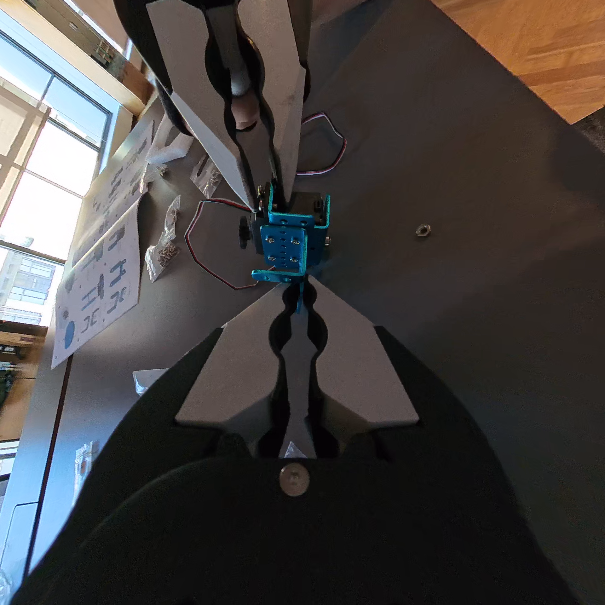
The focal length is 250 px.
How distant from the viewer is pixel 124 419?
0.215 ft

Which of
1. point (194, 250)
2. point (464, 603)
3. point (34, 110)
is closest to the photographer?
point (464, 603)

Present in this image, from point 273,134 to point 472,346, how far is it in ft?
0.452

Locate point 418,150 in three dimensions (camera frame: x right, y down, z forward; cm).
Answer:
(7.2, -9.4, 15.7)

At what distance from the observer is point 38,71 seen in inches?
153.35

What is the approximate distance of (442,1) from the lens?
144.7 centimetres

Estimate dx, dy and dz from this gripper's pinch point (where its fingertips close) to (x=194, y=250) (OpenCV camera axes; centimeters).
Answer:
(-11.7, -4.3, 12.4)

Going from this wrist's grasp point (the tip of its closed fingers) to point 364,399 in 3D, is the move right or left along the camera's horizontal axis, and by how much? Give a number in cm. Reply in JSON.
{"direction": "right", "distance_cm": 1.8}

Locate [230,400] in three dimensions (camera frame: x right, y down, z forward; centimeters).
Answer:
(-2.0, 2.7, 7.0)

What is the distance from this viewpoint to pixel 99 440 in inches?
10.99

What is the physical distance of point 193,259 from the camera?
0.273 meters

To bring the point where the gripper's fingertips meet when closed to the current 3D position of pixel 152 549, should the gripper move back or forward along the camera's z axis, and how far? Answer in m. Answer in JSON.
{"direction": "back", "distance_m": 0.111}

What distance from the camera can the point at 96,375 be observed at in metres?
0.331

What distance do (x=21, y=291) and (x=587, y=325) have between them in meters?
4.292

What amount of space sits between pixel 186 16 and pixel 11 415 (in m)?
6.124

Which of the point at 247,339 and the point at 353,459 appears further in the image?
the point at 247,339

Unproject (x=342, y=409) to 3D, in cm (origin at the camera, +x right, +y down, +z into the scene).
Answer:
(1.1, 2.8, 6.7)

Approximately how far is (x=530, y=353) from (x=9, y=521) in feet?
2.114

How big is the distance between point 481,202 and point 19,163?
204.22 inches

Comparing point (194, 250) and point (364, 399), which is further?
point (194, 250)

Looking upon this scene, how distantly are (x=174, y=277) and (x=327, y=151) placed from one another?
0.206m

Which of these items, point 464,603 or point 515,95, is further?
point 515,95

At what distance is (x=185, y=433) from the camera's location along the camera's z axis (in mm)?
63

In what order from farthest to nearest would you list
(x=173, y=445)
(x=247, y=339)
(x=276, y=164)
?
(x=276, y=164), (x=247, y=339), (x=173, y=445)

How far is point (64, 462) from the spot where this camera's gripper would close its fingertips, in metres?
0.397

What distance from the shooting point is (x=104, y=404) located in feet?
0.975

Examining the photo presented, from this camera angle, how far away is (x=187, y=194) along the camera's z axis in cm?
32.5
